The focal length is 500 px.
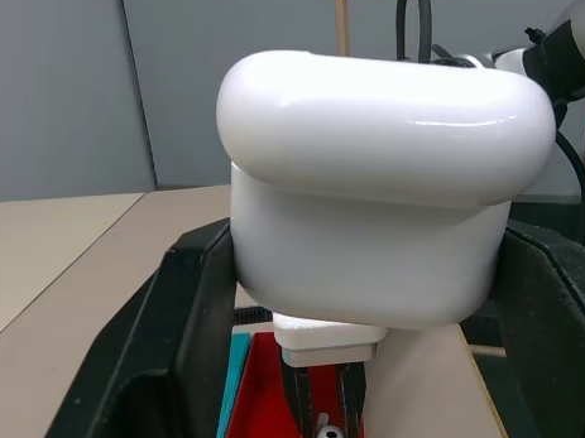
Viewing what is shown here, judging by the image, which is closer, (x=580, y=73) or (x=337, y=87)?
(x=337, y=87)

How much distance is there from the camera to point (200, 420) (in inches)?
2.76

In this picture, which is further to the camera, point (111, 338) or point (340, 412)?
point (340, 412)

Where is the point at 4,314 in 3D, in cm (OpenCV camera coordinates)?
(-25.0, 8.4, 44.2)

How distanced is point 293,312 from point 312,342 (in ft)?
0.478

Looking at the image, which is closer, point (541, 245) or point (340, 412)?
point (541, 245)

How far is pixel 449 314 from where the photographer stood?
0.089 m

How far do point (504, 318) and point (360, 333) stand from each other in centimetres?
14.8

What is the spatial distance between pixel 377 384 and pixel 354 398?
5.0cm

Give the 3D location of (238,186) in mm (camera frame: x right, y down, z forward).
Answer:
(-9, -6, 88)

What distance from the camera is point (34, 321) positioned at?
42.9 centimetres

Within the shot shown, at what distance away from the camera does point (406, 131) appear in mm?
69

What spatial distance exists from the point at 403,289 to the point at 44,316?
0.422m

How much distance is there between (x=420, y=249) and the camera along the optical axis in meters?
0.085

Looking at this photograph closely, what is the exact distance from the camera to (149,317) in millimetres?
69

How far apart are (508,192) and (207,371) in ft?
0.170

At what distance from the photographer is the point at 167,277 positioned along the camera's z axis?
7.7 centimetres

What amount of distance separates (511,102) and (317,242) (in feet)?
0.125

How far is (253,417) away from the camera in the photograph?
291mm

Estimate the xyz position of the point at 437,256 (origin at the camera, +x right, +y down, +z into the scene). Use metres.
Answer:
(0.025, 0.007, 0.085)

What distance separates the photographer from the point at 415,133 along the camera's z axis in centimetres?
6.9
